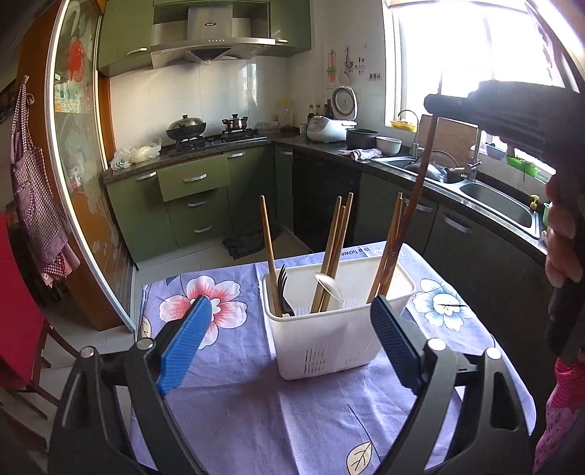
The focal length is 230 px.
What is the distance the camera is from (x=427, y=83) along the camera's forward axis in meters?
1.001

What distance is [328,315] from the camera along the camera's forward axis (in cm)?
17.9

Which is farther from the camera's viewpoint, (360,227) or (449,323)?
(360,227)

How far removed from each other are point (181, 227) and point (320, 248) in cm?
104.4

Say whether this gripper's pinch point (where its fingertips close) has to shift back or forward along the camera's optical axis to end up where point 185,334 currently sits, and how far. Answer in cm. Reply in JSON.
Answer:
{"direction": "back", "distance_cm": 5.1}

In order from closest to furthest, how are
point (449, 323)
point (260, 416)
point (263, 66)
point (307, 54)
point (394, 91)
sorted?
1. point (260, 416)
2. point (449, 323)
3. point (394, 91)
4. point (307, 54)
5. point (263, 66)

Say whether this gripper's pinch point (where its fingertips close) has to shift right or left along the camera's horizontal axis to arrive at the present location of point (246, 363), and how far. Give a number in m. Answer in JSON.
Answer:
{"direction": "left", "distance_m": 0.064}

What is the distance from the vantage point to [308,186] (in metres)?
1.393

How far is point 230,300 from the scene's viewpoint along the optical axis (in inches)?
15.63

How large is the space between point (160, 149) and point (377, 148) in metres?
1.690

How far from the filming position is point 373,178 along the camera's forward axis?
2.978 feet

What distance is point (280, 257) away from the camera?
1690 millimetres

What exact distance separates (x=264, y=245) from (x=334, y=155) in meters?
0.988

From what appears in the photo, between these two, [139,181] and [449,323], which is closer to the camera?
[449,323]

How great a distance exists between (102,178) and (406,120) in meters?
2.151

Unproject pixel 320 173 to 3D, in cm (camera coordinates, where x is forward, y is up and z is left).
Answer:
(123.2, 37.9, -17.4)

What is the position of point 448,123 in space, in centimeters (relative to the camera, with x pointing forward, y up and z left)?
(92.8, 67.3, -91.6)

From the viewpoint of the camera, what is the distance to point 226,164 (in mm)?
1415

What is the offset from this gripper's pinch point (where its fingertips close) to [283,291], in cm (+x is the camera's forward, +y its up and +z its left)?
(9.0, -1.7, 0.7)

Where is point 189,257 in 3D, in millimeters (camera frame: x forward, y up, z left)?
(1699, -147, 822)

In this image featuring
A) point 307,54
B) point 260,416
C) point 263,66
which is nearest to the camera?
point 260,416

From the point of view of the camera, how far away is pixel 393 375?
258mm

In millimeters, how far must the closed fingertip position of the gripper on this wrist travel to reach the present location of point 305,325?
66

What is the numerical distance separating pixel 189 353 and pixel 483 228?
31.46 inches

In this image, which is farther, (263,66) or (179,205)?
(263,66)

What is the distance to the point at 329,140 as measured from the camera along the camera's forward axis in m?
1.351

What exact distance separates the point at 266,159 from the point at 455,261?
1.445 metres
